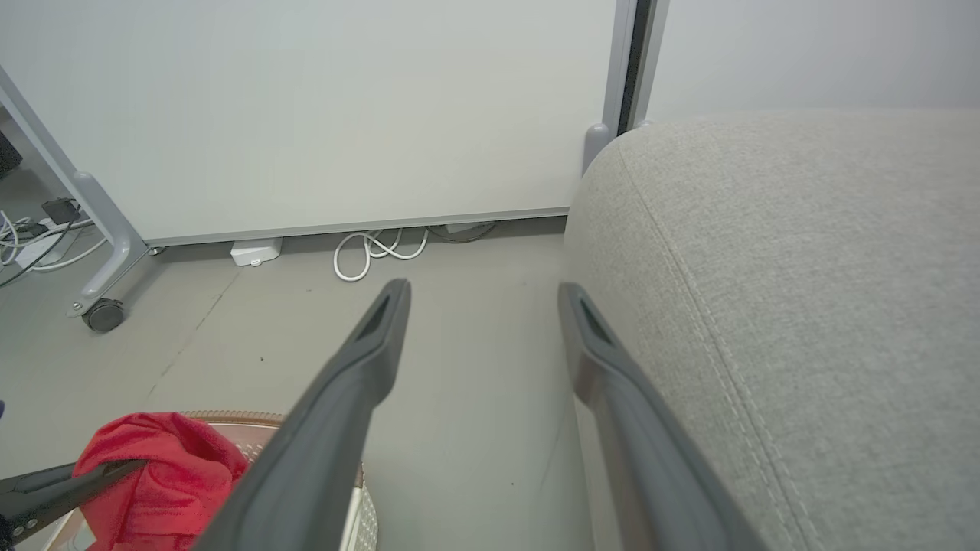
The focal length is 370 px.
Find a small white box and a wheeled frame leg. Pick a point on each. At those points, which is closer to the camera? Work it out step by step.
Small white box: at (256, 251), depth ≈ 79.5 cm
Wheeled frame leg: at (103, 314), depth ≈ 67.1 cm
Comparison: 67.1 < 79.5
Answer: wheeled frame leg
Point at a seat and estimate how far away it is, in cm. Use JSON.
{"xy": [804, 268], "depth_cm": 18.5}
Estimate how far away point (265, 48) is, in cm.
54.0
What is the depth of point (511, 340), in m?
0.604
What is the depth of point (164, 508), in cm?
25.0
